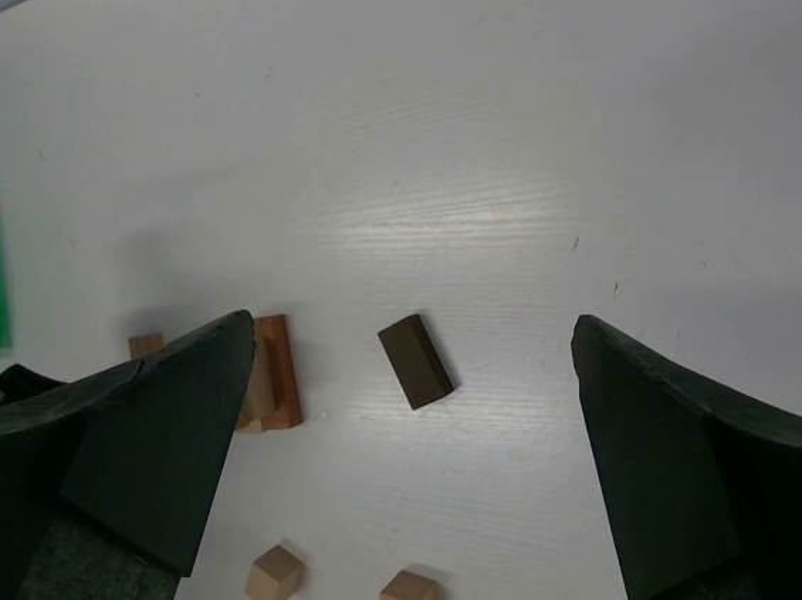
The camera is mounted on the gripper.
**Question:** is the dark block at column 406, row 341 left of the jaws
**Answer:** yes

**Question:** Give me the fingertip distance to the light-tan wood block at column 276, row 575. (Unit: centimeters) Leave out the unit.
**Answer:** 38.6

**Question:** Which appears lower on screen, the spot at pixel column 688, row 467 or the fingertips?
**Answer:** the spot at pixel column 688, row 467

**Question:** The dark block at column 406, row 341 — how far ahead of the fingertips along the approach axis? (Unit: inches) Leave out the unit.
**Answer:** 4.7

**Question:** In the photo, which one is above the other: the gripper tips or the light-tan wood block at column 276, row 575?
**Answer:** the gripper tips

